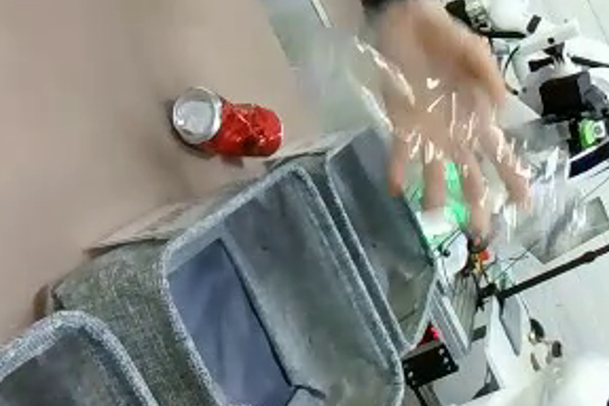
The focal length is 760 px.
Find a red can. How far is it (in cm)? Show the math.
Pixel: (212, 123)
Edges: (218, 152), (233, 104)
Size in pixels = sqrt((233 - 218)^2 + (152 - 104)^2) = 50 px
True size ≈ 4.6 cm
Depth = focal length * true size / size in pixels = 760 * 4.6 / 50 = 69.9 cm
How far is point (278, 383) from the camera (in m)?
0.65
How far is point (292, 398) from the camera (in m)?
0.66
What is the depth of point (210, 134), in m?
0.67
